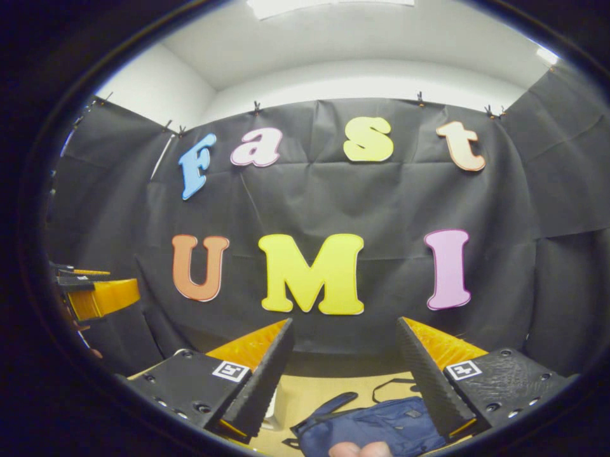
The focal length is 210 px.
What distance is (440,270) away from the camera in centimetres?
52.7

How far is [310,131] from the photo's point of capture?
752mm

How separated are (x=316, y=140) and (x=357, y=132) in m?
0.16

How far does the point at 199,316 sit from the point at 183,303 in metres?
0.09

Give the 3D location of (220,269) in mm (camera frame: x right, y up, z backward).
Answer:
(-318, -160, -715)

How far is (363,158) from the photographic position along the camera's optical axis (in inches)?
26.75

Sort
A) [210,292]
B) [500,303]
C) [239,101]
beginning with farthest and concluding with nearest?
[239,101] → [210,292] → [500,303]

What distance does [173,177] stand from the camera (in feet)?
2.57

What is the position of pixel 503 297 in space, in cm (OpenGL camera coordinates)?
(65.9, -25.0, -42.6)

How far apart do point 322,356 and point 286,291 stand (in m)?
0.28

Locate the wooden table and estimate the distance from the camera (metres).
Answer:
(319,396), 0.508 metres

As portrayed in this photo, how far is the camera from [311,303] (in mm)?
628

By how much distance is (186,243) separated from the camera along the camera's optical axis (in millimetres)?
744

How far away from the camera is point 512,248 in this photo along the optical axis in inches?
17.86

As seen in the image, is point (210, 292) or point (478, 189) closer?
point (478, 189)

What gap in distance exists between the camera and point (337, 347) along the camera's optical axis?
0.57 metres

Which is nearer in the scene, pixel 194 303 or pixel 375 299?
pixel 375 299

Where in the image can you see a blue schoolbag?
(377,425)

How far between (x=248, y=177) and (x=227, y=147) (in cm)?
20.3
